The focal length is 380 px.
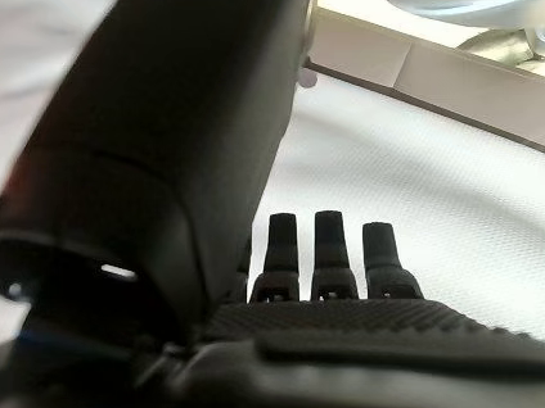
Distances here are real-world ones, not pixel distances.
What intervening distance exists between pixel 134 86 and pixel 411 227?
1.103ft

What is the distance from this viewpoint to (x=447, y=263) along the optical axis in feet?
1.103

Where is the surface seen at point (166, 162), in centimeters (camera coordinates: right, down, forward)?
(-1.4, -0.6, 5.2)

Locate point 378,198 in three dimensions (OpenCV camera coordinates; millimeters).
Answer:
(102, -6, 373)

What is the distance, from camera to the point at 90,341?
52mm

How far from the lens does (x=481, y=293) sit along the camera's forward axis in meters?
0.321

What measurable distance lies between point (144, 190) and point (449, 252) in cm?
34.1

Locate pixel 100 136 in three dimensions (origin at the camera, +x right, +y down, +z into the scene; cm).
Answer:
(-2.3, -0.9, 5.2)

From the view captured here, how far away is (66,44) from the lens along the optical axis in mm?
459

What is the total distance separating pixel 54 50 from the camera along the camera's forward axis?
45.7 cm

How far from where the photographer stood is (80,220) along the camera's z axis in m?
0.048

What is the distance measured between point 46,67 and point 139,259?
499 millimetres

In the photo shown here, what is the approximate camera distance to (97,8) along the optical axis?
47.4 centimetres

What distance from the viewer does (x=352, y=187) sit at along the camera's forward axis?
1.246 ft

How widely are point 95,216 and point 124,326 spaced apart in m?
0.016

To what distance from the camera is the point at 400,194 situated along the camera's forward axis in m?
0.375
